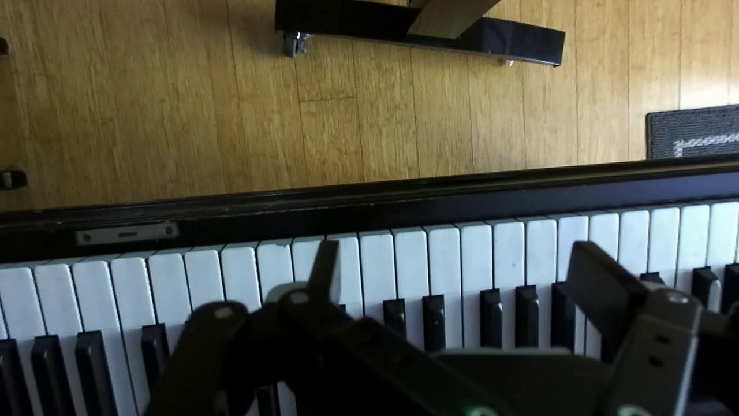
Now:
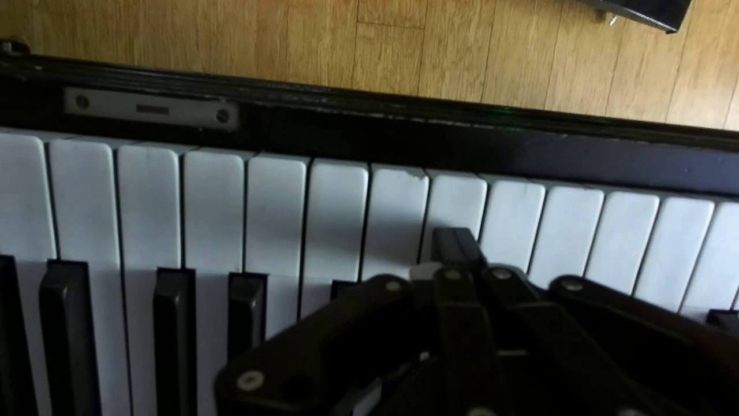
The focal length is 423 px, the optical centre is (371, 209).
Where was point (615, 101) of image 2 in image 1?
[531, 126]
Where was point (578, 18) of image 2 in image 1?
[482, 65]
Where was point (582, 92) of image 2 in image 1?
[500, 123]
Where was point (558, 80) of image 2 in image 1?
[478, 117]
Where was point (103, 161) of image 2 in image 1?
[103, 270]
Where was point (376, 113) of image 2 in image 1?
[258, 211]
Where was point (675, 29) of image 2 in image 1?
[558, 63]
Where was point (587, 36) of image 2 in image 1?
[494, 78]
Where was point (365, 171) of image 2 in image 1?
[251, 248]
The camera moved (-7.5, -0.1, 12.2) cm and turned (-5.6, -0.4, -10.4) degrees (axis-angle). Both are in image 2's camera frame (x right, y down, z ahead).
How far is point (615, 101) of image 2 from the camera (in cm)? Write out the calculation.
Same point in image 1: (531, 126)
Lens distortion: small
Corrected for the turn = (531, 126) rotated by (5.6, 0.4, 10.4) degrees = (554, 114)
Disparity in x = 554 − 615 = -61 px
Pixels from centre = 554 − 371 = 183 px
Depth = (focal length × move right − pixels from centre × move ahead) ÷ disparity = (423 × (-7.5) − 183 × 12.2) ÷ (-61) = (-3172.5 − 2232.6) ÷ (-61) = -5405.1 ÷ (-61) = 88.6 cm
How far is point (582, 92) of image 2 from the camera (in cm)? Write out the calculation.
Same point in image 1: (500, 123)
Lens distortion: small
Corrected for the turn = (500, 123) rotated by (5.6, 0.4, 10.4) degrees = (524, 105)
Disparity in x = 524 − 582 = -58 px
Pixels from centre = 524 − 371 = 153 px
Depth = (focal length × move right − pixels from centre × move ahead) ÷ disparity = (423 × (-7.5) − 153 × 12.2) ÷ (-58) = (-3172.5 − 1866.6) ÷ (-58) = -5039.1 ÷ (-58) = 86.9 cm
